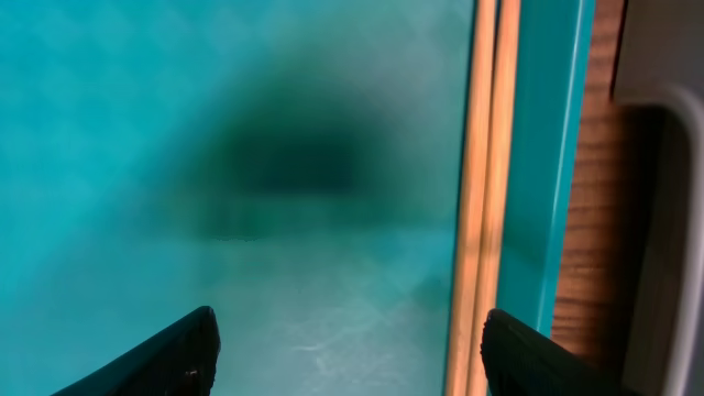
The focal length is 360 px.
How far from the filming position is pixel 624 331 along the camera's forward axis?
127 mm

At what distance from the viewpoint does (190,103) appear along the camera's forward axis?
112 mm

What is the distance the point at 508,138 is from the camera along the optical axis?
0.11m

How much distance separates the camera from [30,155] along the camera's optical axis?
0.380 feet

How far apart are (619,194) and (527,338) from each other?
7.7 cm

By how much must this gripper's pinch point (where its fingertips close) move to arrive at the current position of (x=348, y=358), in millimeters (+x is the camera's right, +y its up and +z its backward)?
(0, -23, -32)

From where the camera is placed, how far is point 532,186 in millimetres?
104

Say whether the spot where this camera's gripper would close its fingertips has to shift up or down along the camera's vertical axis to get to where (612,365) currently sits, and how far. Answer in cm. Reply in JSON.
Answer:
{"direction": "down", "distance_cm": 2.7}

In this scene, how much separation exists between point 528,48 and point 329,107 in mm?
60

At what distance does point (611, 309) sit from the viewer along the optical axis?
0.413 ft

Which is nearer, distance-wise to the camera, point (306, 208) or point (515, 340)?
point (515, 340)

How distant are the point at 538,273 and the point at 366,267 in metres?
0.05

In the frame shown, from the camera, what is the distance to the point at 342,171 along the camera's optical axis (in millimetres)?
115

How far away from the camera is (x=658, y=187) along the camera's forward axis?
11.5 centimetres

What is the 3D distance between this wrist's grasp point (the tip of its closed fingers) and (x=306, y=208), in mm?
41

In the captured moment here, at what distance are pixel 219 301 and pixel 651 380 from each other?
5.53 inches

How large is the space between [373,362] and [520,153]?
0.283ft

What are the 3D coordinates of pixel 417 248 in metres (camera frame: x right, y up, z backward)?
(0.023, -0.017, -0.119)

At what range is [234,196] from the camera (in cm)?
11.7

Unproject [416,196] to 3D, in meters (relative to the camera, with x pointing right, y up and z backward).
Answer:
(0.022, 0.000, -0.116)

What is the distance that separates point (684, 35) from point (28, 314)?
0.23 meters

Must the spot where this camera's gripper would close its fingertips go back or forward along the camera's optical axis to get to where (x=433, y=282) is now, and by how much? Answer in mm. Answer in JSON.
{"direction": "forward", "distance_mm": 26}

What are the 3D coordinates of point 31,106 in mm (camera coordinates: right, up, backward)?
(-102, 29, -114)
